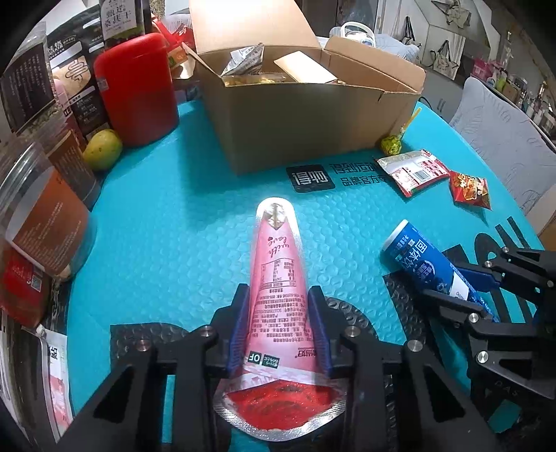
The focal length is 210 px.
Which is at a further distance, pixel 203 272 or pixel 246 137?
pixel 246 137

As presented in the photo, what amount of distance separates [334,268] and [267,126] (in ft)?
0.397

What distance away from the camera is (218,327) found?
0.084 m

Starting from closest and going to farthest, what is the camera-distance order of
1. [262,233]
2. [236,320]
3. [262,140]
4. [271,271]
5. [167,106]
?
[236,320], [271,271], [262,233], [262,140], [167,106]

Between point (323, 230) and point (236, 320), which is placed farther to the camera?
point (323, 230)

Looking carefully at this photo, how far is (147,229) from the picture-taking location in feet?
0.506

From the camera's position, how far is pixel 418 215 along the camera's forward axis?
0.172 m

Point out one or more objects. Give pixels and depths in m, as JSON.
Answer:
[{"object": "pink cone-shaped pouch", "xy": [278, 257], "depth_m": 0.131}, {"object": "open cardboard box", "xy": [306, 118], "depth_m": 0.160}, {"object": "teal mat", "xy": [173, 216], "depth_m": 0.163}, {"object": "red canister", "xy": [136, 87], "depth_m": 0.165}, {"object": "mango", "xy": [103, 149], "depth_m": 0.182}]

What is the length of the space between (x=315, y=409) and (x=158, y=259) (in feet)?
0.455

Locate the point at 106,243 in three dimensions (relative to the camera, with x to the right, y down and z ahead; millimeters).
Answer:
(-151, 7, 145)

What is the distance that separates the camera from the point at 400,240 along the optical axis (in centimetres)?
12.5

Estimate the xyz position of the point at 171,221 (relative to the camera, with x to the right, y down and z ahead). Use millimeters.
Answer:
(-87, -11, 160)

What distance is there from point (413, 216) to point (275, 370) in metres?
0.175

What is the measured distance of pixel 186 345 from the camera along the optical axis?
0.068 metres

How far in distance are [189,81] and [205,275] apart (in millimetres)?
348

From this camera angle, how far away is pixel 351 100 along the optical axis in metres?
0.154

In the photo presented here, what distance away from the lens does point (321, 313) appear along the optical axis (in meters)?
0.093

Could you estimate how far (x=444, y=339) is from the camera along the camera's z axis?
106mm
